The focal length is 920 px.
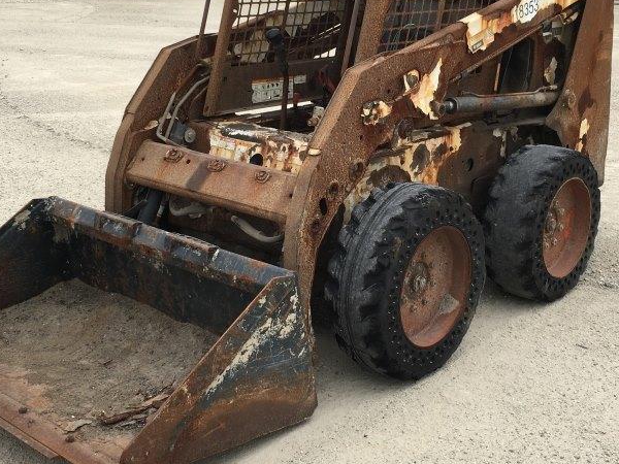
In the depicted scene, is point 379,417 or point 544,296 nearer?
point 379,417

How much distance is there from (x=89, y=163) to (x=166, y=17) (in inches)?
459

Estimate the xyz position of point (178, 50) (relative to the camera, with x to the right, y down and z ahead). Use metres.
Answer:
(-0.68, -0.95, 4.77)

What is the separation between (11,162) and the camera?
7.74m

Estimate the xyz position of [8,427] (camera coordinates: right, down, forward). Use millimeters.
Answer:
(-1099, 713, 3398)

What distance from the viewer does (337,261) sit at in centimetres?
380

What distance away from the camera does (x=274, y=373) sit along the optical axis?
3451mm

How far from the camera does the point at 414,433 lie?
12.1 feet

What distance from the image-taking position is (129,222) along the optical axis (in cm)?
417

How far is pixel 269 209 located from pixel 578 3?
2443 mm

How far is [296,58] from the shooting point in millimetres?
4977

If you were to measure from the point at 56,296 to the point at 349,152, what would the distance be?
170cm

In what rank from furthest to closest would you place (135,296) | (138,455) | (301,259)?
(135,296) > (301,259) > (138,455)

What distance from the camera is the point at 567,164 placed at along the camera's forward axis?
4.73m

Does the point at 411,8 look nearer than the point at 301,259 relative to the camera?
No

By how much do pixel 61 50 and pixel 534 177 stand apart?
1070 cm

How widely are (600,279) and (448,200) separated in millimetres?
1698

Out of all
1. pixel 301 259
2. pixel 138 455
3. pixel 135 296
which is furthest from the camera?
pixel 135 296

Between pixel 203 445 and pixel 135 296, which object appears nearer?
pixel 203 445

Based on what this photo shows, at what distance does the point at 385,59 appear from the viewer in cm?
393

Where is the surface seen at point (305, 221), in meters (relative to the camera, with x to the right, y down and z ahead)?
(-0.01, -0.04, 3.68)

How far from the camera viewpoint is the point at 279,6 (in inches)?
195

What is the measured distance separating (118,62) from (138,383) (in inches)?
377
